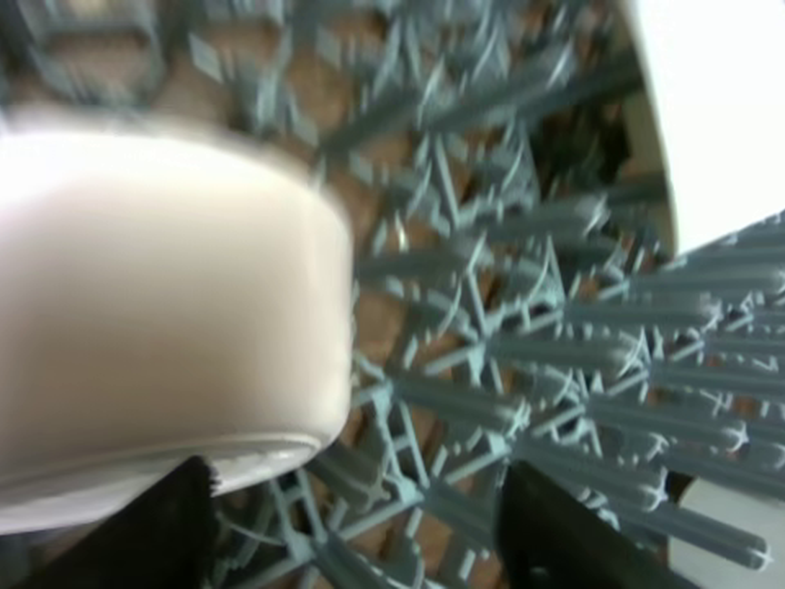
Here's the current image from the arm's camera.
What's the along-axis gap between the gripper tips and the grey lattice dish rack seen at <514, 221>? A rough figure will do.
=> 6in
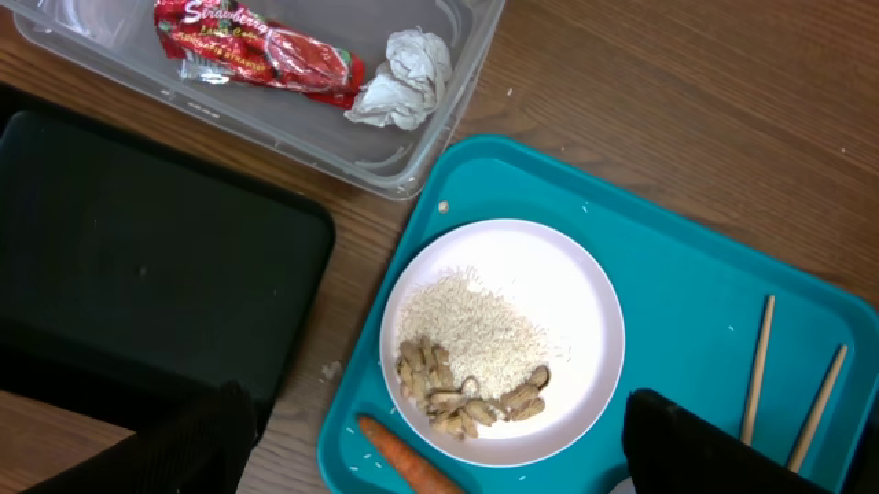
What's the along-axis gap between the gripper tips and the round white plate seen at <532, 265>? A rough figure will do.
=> 9in
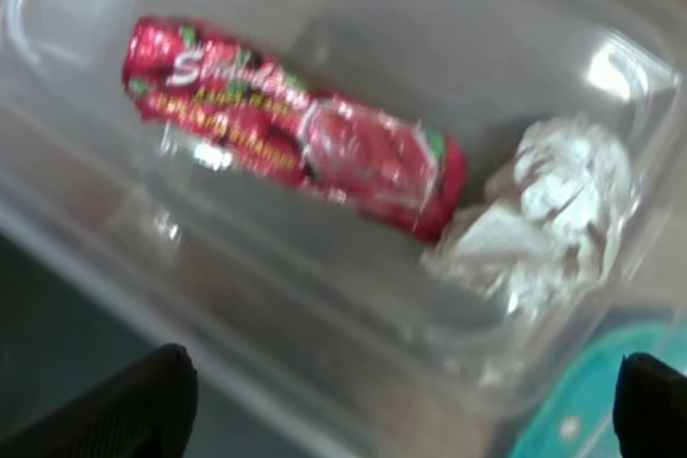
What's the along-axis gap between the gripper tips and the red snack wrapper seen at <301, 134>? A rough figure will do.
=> 5in
